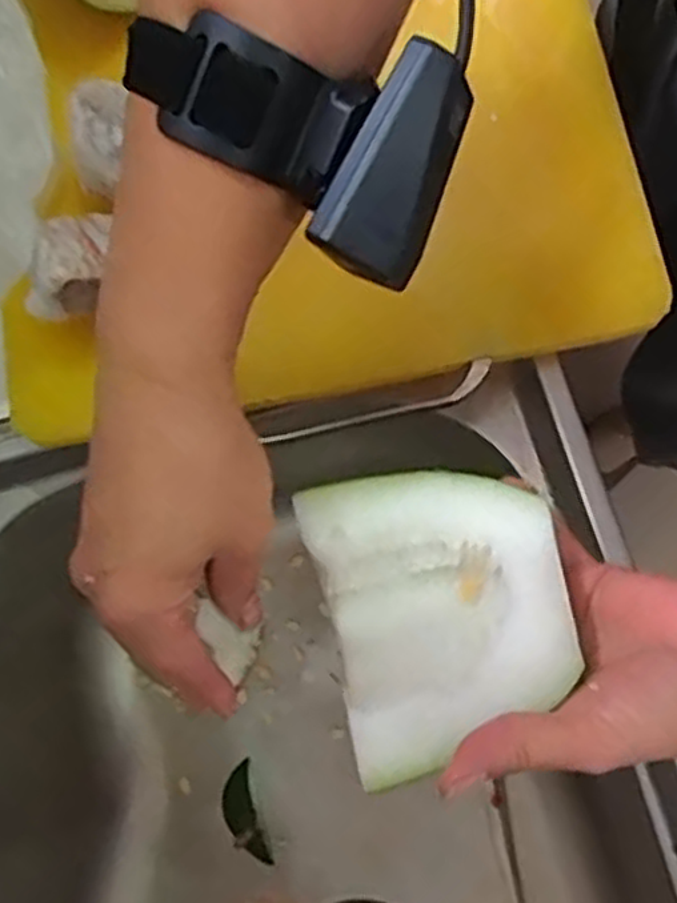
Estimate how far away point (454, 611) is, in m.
0.307
